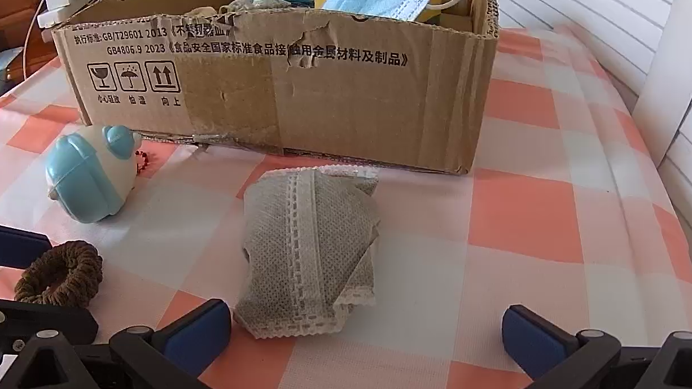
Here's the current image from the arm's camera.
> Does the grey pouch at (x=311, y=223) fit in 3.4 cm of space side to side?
no
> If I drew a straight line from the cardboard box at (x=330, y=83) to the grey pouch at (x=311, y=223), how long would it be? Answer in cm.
about 6.5 cm
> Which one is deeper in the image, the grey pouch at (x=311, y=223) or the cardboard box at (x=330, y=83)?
the cardboard box
